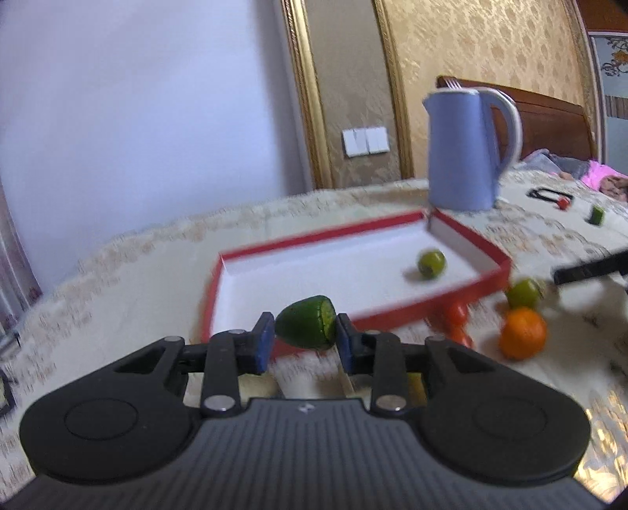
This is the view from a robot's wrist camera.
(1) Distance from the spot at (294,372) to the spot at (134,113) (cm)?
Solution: Roughly 97.2 centimetres in a straight line.
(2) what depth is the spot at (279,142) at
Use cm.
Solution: Its depth is about 96.1 centimetres.
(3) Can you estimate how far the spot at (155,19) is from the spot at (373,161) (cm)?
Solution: Close to 96.1 centimetres.
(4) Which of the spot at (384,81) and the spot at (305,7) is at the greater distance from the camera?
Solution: The spot at (384,81) is the farther one.
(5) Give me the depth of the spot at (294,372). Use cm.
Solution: Roughly 22.0 centimetres.
